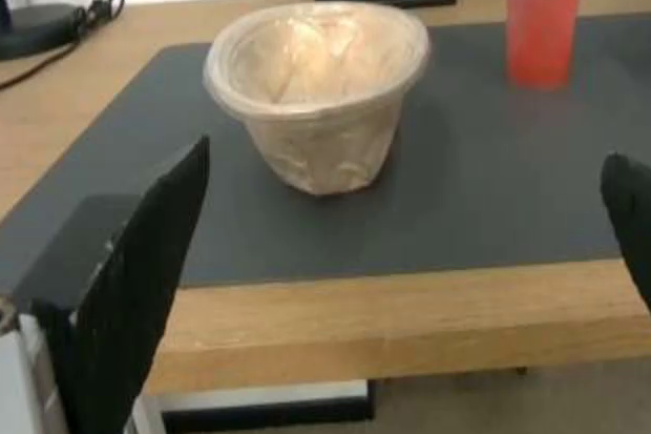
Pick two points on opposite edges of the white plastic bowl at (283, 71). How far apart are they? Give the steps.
Real span ~ 13.7 cm
Endpoints: (213, 42), (398, 120)
Span in pixels = sqrt((398 - 213)**2 + (120 - 42)**2) = 201 px
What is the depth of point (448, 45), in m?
0.563
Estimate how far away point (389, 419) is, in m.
1.188
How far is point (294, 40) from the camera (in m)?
0.424
